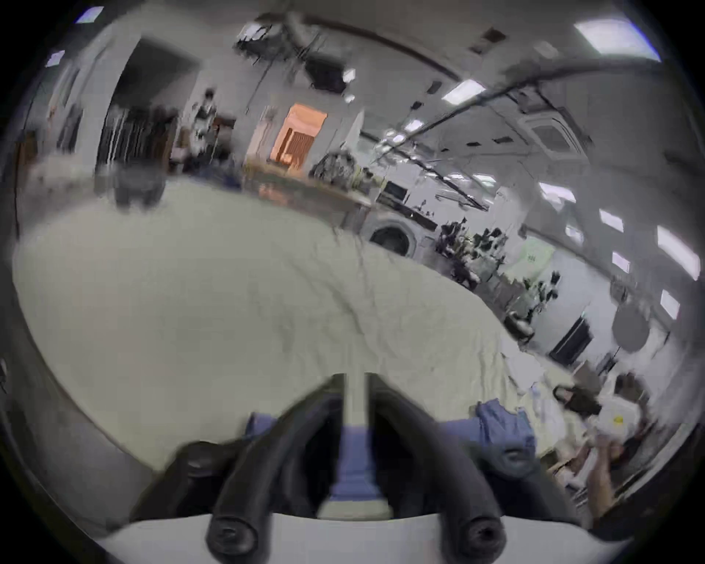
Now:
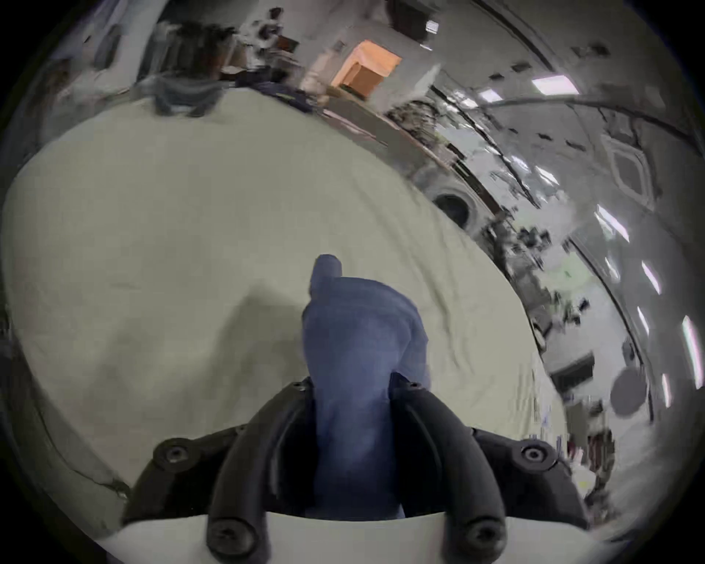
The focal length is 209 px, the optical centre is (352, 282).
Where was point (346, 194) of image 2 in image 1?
[256, 245]
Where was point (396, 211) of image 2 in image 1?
[304, 250]
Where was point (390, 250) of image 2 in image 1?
[290, 277]
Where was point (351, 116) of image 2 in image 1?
[275, 182]
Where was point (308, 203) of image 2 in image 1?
[224, 256]
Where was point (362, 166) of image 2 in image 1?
[279, 222]
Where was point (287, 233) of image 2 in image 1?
[206, 276]
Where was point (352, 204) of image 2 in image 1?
[261, 251]
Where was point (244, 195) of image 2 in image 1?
[180, 256]
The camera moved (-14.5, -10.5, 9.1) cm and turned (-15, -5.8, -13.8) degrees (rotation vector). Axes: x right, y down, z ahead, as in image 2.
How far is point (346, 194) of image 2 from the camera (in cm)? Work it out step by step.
Match in image 1: (256, 245)
Lens distortion: too large to triangulate
Depth by eye ≈ 40.0 cm
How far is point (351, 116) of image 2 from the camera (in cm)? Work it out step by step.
Match in image 1: (275, 182)
Lens distortion: too large to triangulate
Depth by eye ≈ 73.4 cm
